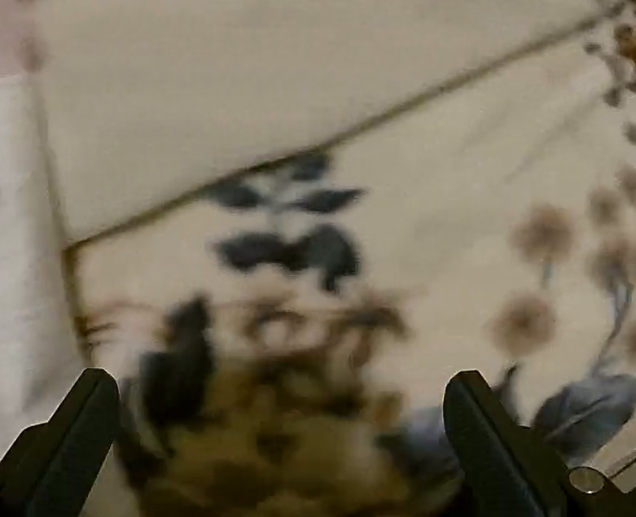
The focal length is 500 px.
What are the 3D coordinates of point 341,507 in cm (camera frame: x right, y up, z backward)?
(1.2, -10.6, -19.4)

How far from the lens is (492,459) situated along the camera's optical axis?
0.281ft

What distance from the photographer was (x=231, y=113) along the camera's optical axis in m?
0.183

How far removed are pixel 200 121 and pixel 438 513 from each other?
0.621 feet

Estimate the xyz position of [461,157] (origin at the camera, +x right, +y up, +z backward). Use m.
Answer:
(0.059, 0.041, -0.196)

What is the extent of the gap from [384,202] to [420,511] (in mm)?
132

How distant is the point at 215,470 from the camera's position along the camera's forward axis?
19.5cm

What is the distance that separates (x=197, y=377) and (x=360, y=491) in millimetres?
84

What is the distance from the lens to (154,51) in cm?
17.3

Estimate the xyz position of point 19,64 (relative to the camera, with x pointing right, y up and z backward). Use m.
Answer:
(-0.121, 0.079, -0.166)

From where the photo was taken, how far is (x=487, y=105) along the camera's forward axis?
0.638ft

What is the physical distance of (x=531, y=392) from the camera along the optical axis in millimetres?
192

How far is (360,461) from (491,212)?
0.379 ft

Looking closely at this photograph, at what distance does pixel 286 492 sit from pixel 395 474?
0.046 metres

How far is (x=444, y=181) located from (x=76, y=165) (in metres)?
0.149

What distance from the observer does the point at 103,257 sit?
0.643 feet

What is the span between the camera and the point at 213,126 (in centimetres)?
18.4

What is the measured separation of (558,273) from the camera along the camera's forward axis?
19.5cm
